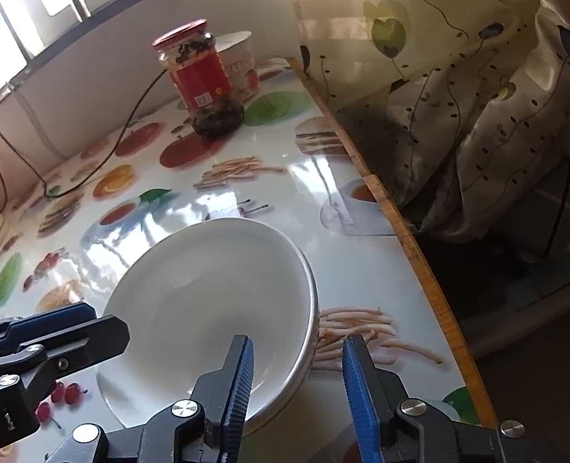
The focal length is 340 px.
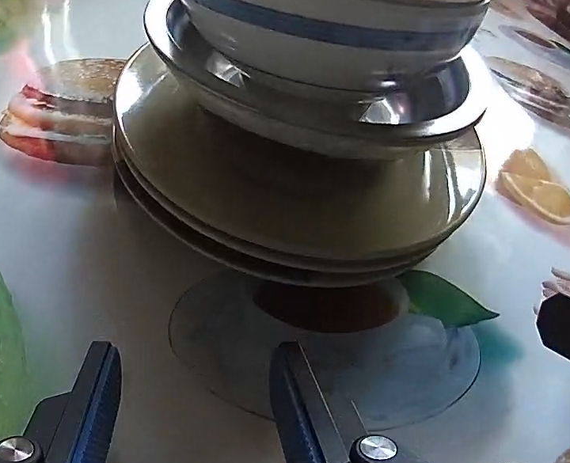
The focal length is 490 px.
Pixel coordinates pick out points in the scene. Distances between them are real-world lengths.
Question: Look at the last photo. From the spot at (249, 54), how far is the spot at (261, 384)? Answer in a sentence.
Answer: A string stretched from the spot at (249, 54) to the spot at (261, 384) would measure 9.7cm.

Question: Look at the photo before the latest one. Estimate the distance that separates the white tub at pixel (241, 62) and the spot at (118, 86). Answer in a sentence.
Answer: The actual distance between the white tub at pixel (241, 62) and the spot at (118, 86) is close to 27.9cm.

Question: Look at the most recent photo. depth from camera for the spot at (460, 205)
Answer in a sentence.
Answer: The z-distance from the camera to the spot at (460, 205) is 16.5cm.

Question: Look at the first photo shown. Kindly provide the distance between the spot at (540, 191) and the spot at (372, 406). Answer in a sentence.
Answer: A string stretched from the spot at (540, 191) to the spot at (372, 406) would measure 49.8cm.

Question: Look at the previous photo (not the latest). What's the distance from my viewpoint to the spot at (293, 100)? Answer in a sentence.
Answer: The spot at (293, 100) is at a depth of 38.8cm.

